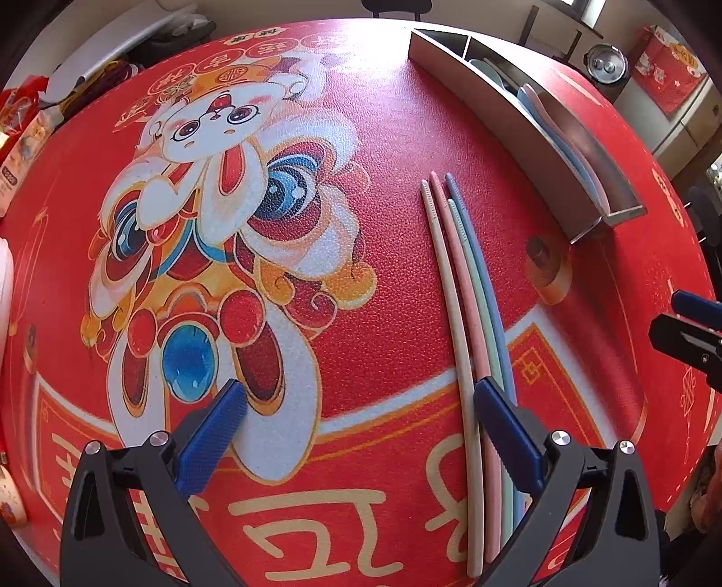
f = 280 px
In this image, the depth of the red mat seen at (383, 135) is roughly 0.168 meters.
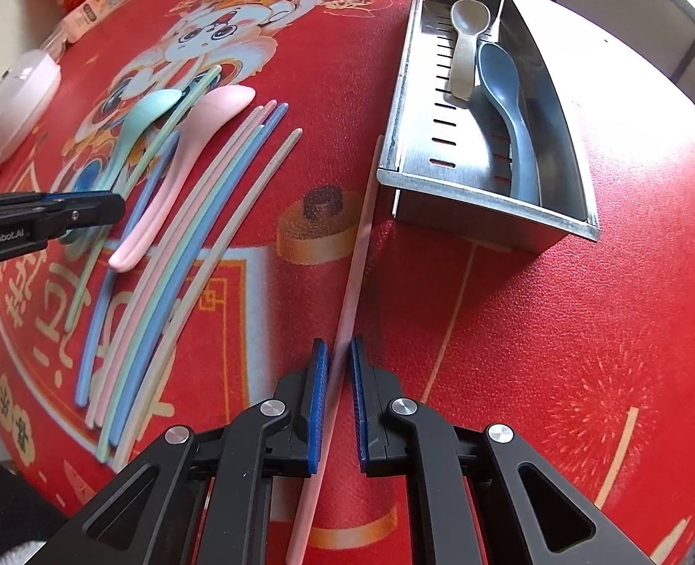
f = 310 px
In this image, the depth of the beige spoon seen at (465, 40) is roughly 0.157 meters.
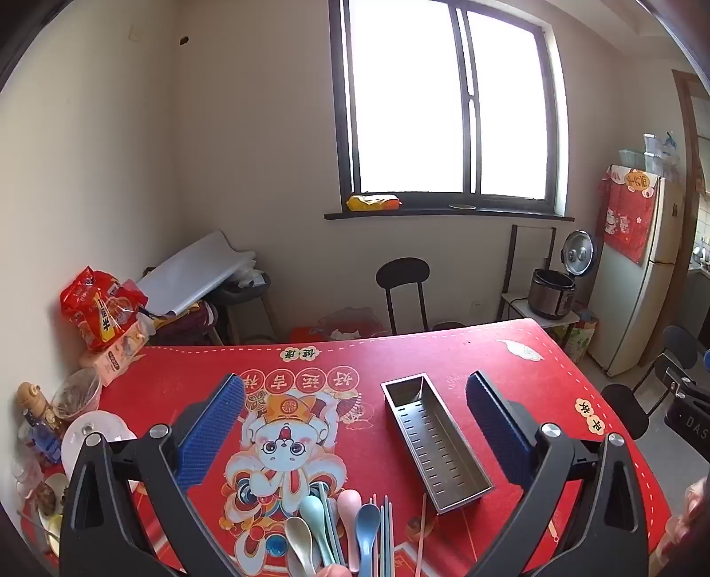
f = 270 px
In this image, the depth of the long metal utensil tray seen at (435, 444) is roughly 0.419 meters.
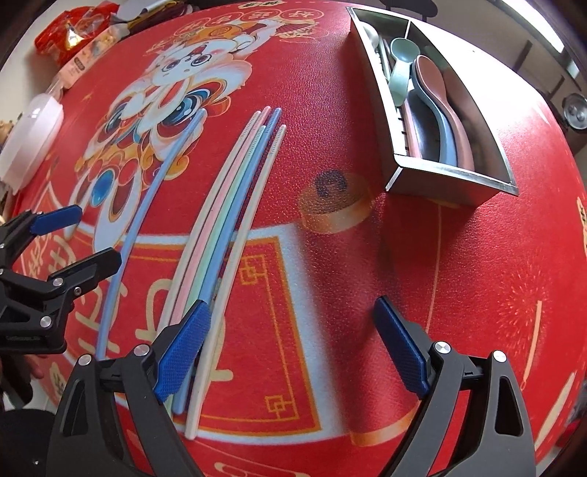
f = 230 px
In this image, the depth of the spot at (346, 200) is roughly 0.133 meters.
